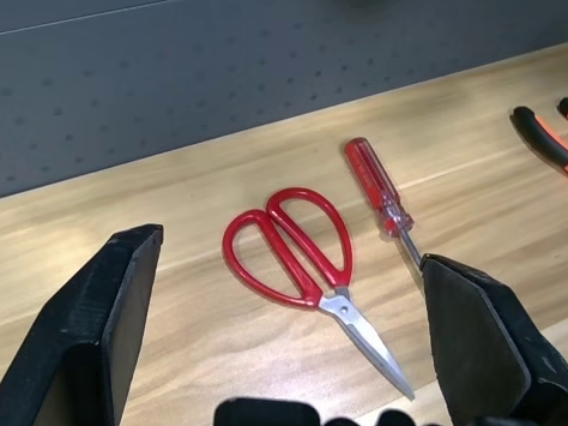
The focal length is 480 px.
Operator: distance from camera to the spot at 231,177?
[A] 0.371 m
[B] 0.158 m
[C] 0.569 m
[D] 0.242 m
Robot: A
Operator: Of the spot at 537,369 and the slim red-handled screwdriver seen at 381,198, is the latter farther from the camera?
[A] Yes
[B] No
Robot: A
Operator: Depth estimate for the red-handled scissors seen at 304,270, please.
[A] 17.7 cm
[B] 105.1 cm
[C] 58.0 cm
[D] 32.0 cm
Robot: D
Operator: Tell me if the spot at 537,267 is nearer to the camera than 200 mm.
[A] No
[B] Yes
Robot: A
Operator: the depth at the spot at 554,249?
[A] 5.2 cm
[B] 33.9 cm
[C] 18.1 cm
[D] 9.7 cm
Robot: B
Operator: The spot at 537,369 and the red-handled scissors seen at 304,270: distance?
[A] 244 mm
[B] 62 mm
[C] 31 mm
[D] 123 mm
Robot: A
